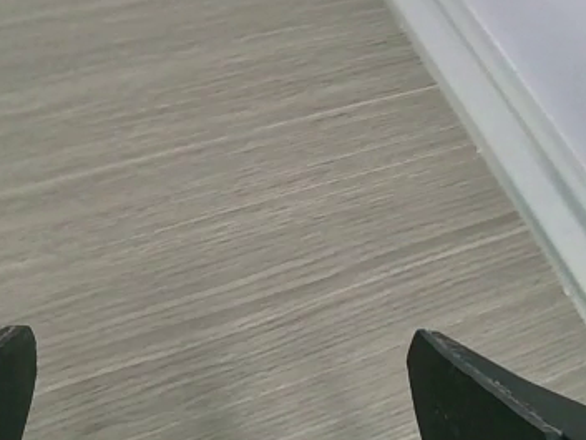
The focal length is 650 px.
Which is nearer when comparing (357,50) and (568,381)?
(568,381)

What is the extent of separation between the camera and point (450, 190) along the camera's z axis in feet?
1.042

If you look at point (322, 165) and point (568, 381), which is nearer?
point (568, 381)

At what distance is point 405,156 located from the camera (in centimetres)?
32.2

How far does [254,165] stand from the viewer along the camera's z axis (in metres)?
0.301

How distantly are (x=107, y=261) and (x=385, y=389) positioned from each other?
4.88 inches

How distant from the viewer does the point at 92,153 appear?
11.20 inches

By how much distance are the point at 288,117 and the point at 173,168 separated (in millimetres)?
64

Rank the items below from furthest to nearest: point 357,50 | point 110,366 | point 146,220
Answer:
1. point 357,50
2. point 146,220
3. point 110,366

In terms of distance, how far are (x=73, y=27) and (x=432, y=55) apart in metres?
0.191

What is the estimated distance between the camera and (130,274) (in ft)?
0.853

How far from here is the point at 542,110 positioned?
37.1 centimetres

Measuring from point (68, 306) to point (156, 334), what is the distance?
37 millimetres

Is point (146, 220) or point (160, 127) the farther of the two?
point (160, 127)

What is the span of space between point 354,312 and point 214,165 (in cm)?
9.1

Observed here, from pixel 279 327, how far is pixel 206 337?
3.0 centimetres

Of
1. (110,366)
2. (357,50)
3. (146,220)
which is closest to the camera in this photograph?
(110,366)

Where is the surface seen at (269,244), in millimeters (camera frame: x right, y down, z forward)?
(-11, 11, 281)

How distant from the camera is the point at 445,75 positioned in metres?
0.365

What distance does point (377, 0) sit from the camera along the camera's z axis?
0.374 metres

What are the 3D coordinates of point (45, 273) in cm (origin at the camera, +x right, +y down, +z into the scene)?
(-10.0, 2.1, 25.3)

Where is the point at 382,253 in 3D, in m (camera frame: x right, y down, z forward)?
(0.039, 0.015, 0.291)

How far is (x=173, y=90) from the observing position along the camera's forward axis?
31.2 centimetres
